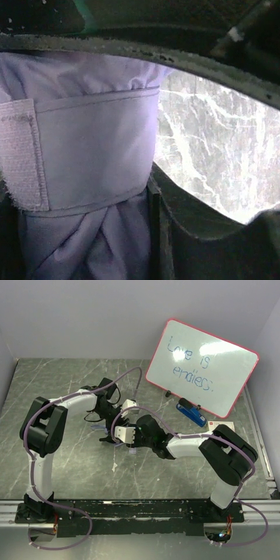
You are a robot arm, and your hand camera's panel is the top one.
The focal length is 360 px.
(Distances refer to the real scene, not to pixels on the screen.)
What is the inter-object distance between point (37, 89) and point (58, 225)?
0.037m

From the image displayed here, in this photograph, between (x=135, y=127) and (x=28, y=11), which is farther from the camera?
(x=135, y=127)

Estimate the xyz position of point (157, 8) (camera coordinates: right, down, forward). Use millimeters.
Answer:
(3, -23, 60)

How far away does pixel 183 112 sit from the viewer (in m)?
0.210

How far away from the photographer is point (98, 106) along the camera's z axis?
0.090 metres

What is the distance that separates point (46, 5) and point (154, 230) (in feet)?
0.220

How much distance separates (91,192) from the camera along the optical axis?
0.312 ft

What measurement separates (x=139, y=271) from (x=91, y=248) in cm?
1.5

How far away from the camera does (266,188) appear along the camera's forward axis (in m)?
0.304

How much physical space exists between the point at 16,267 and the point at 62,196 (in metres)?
0.029

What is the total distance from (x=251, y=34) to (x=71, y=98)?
4.8cm

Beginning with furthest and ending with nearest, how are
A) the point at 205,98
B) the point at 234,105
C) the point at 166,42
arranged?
1. the point at 234,105
2. the point at 205,98
3. the point at 166,42

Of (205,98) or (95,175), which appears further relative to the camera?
(205,98)

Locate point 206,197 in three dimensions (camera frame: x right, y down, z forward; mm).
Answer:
(44, 38, 247)

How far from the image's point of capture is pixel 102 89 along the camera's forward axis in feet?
0.295

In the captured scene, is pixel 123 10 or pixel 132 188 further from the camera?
pixel 132 188

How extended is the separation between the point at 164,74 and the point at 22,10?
47 millimetres

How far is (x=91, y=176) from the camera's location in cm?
9.4

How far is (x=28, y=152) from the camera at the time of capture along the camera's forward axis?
0.294 ft

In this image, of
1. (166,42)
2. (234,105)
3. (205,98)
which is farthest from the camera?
(234,105)

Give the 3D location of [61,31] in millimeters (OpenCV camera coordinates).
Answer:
(-18, -24, 77)

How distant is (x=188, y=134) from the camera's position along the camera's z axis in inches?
8.59

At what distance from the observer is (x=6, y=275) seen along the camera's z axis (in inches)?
3.66
